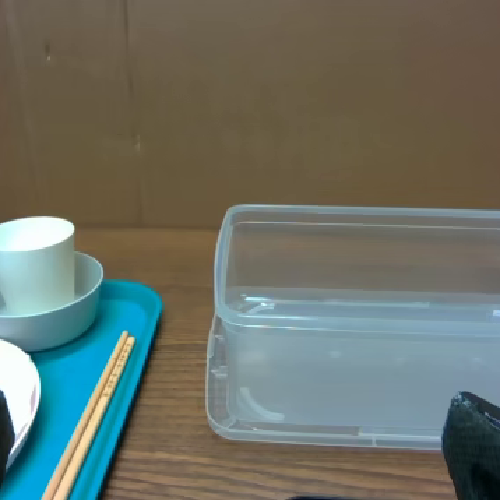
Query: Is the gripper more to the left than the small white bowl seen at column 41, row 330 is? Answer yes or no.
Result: no
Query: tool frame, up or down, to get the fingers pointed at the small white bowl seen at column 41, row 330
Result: down
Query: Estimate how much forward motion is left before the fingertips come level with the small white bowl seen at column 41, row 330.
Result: about 0.234 m
